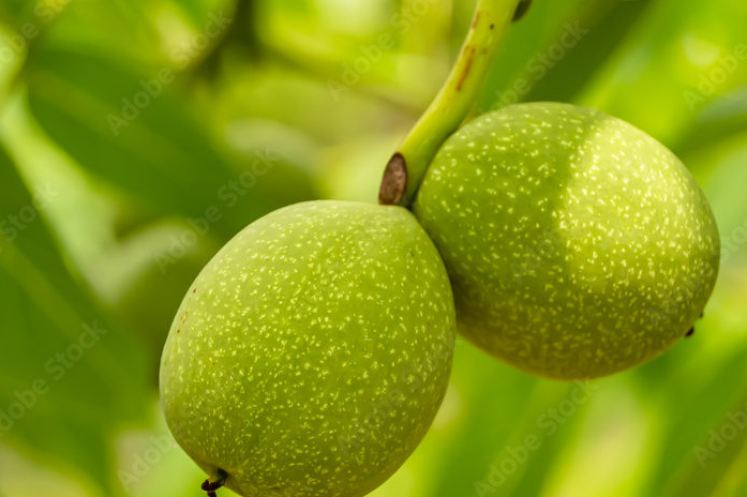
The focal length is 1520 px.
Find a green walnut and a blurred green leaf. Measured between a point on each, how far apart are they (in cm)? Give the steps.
Green walnut: pixel (311, 356), depth ≈ 21.9 cm
Blurred green leaf: pixel (494, 456), depth ≈ 33.1 cm
Difference in the image plane ≈ 4.2 cm
Depth difference = 33.1 - 21.9 = 11.2 cm
Distance = √(difference in the image plane² + depth difference²) = √(4.2² + 11.2²) = 12.0 cm
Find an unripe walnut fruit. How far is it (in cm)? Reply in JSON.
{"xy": [568, 240], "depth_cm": 23.0}
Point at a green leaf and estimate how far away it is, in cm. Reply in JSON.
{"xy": [142, 138], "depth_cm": 30.8}
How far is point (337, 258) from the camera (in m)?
0.225
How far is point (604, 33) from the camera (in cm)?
29.7
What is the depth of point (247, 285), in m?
0.223
